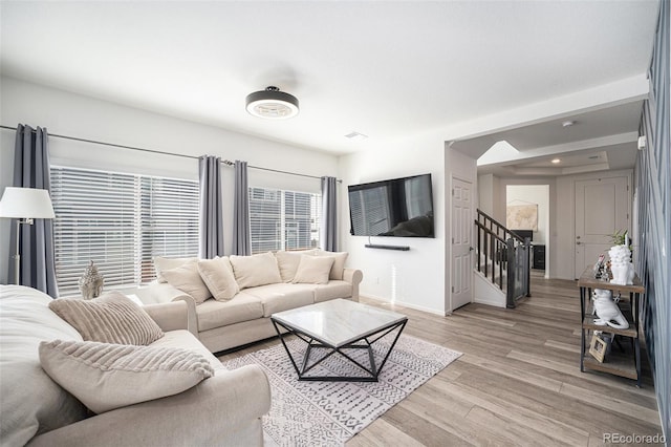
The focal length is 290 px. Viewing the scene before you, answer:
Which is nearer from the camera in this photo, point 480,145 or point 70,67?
point 70,67

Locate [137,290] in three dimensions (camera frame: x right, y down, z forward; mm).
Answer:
(-2240, 754, 3275)

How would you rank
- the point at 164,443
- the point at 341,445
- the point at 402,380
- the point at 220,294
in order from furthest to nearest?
1. the point at 220,294
2. the point at 402,380
3. the point at 341,445
4. the point at 164,443

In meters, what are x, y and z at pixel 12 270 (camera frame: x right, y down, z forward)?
(-2.93, 0.42, 2.62)

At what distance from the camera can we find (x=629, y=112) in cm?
336

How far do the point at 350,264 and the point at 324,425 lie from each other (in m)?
3.68

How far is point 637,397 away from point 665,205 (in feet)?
4.90

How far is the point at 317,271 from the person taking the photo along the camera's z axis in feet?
12.6

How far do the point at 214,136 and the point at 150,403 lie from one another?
364 cm

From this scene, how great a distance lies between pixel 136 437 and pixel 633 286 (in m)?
3.22

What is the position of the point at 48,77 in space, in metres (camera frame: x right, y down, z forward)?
(-2.64, -1.35, 2.67)

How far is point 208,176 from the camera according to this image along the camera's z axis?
12.4 ft

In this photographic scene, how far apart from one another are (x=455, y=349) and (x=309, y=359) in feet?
4.85

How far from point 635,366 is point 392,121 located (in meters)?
3.32

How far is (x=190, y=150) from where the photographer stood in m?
3.76

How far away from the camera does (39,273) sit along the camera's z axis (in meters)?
2.66

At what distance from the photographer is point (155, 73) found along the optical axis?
8.54 feet

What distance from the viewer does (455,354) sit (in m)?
2.83

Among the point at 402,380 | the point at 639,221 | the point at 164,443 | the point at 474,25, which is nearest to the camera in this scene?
the point at 164,443

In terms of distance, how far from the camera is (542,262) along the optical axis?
7.35m

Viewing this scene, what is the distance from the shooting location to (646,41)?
2.11m

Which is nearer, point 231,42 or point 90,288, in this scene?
point 231,42

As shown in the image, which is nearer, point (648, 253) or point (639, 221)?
point (648, 253)
